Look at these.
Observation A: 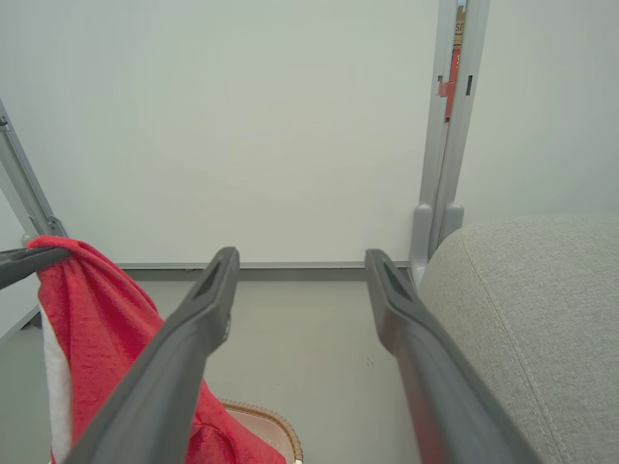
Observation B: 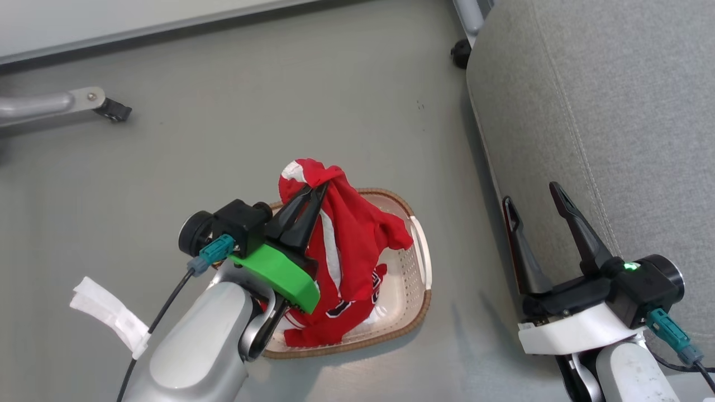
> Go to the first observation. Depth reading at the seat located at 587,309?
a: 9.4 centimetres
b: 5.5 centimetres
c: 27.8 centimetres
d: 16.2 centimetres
c
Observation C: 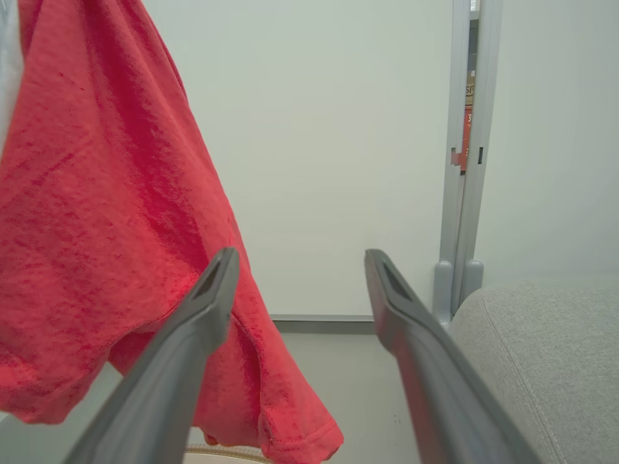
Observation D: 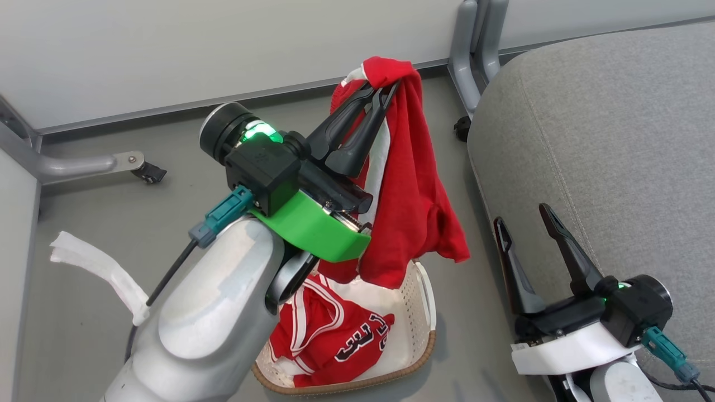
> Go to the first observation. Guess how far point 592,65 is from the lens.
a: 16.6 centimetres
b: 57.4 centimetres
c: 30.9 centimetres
b
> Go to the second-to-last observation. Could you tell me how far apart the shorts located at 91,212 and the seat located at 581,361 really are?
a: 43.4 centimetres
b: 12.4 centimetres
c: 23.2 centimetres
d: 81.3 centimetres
a
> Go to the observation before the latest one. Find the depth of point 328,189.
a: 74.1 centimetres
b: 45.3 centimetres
a
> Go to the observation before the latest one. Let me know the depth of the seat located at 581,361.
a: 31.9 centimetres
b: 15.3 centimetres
a
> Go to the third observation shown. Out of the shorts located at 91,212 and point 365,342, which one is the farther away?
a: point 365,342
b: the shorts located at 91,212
a
